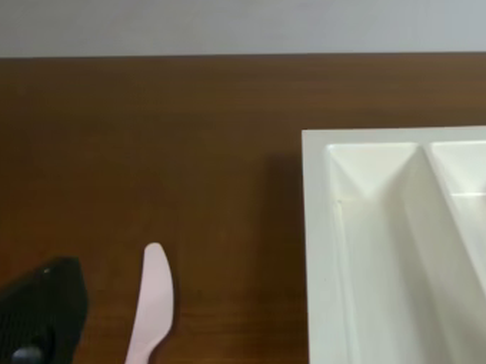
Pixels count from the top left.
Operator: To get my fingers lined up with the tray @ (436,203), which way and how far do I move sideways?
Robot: Right 3.4 in.
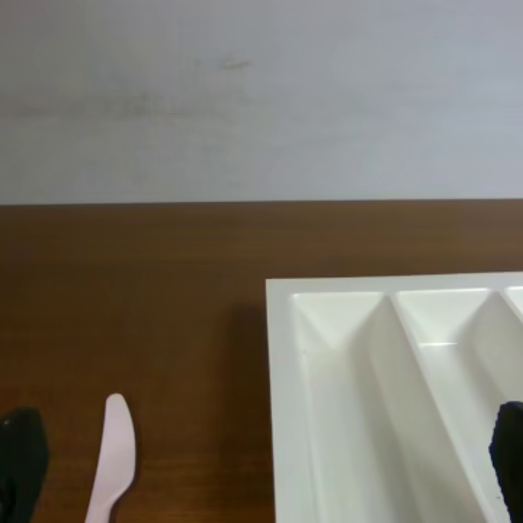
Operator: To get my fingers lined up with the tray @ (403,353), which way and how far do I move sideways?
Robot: Right 3.4 in.
